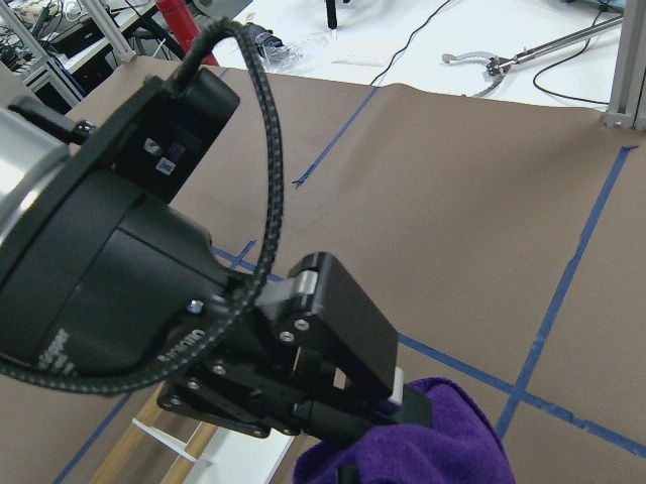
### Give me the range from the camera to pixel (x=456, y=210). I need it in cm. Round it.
Roughly 60 centimetres.

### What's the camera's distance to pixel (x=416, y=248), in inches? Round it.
Roughly 23 inches.

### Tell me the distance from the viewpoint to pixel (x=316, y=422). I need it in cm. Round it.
Roughly 21 centimetres.

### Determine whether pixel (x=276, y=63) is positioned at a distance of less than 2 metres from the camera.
Yes.

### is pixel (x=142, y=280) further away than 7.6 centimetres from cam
Yes.

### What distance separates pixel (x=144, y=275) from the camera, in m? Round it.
Roughly 0.17 metres.

